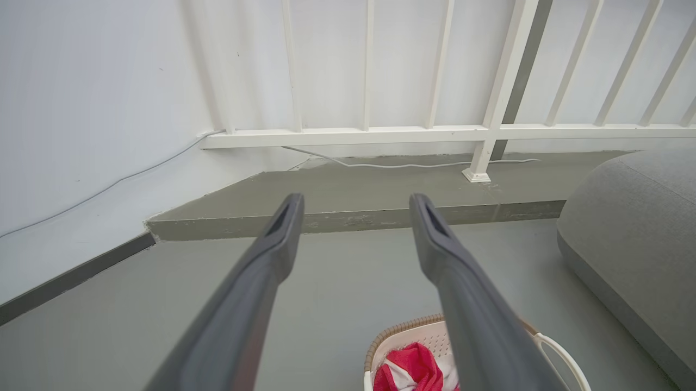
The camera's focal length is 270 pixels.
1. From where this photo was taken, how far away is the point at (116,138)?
57.7 centimetres
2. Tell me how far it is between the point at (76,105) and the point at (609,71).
144.5 centimetres
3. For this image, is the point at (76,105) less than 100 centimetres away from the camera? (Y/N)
Y
